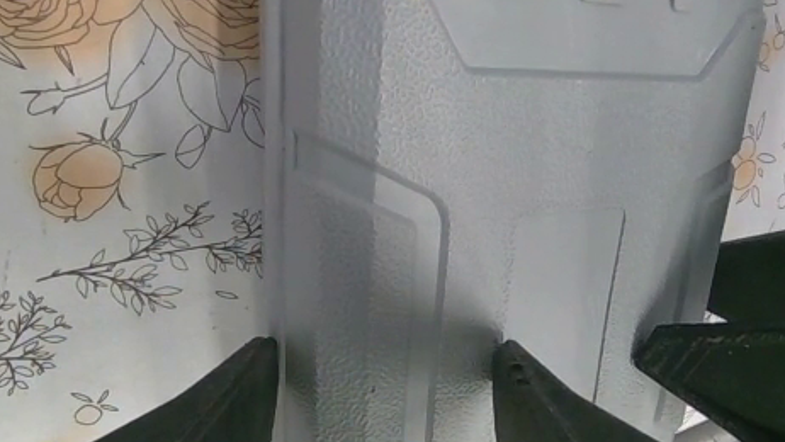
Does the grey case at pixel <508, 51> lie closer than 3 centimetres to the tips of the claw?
No.
